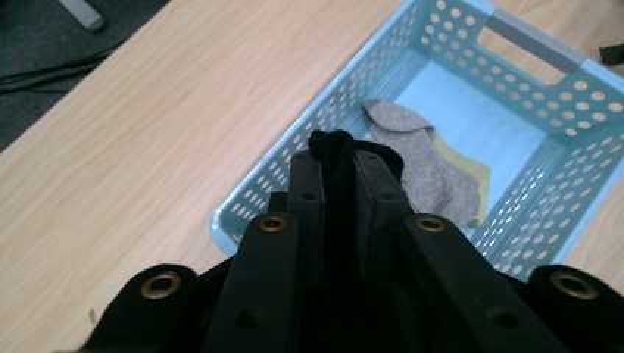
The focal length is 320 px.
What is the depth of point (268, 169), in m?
0.262
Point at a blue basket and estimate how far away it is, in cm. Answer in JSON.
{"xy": [540, 130], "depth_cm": 32.1}
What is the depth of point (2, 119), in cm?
110.9
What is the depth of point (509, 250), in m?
0.276
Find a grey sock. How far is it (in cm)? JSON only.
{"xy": [440, 187], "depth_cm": 29.3}
